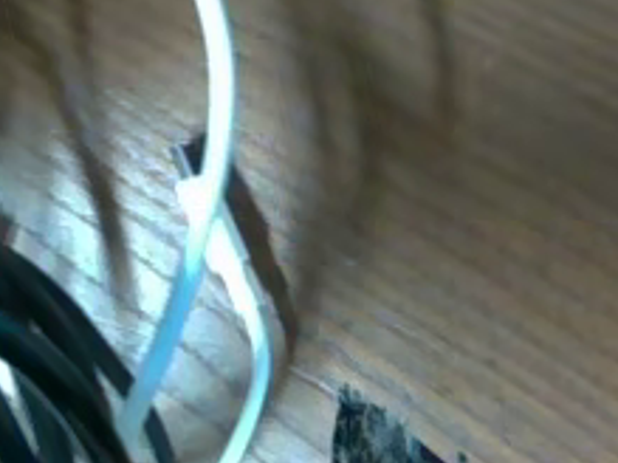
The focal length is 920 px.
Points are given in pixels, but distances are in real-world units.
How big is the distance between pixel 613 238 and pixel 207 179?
0.224 feet

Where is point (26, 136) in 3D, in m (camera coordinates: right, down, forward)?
(-0.055, -0.018, 0.172)

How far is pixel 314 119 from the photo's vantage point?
0.556 feet

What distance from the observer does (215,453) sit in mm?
175

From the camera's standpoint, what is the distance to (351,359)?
17.3 centimetres

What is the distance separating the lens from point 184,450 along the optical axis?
175 mm

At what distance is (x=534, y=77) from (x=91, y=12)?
0.261 feet

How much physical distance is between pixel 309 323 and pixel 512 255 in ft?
0.119

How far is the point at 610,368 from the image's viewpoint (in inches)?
6.71

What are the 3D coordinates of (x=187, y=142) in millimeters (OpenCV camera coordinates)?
(-23, -17, 171)

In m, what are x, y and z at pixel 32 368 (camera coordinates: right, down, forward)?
(-0.031, 0.016, 0.100)

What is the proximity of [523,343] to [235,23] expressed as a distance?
0.075 meters

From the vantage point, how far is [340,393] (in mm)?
172

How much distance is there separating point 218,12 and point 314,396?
0.236 feet

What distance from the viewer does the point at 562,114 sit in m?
0.168

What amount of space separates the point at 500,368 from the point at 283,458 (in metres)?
0.041

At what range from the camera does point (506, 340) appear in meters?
0.171

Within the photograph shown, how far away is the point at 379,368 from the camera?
172mm
